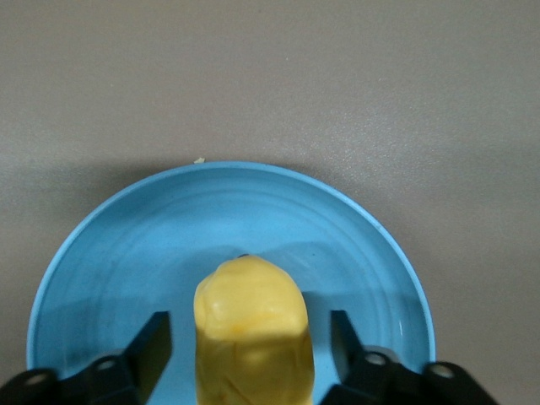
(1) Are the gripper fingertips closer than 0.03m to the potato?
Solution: Nope.
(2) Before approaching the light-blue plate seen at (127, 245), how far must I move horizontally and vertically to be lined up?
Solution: Shift it 0.061m to the left and 0.039m up.
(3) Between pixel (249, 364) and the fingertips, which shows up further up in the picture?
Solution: In the picture, the fingertips appear further up.
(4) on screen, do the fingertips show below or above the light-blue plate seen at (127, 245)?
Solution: In the photo, the fingertips are below the light-blue plate seen at (127, 245).
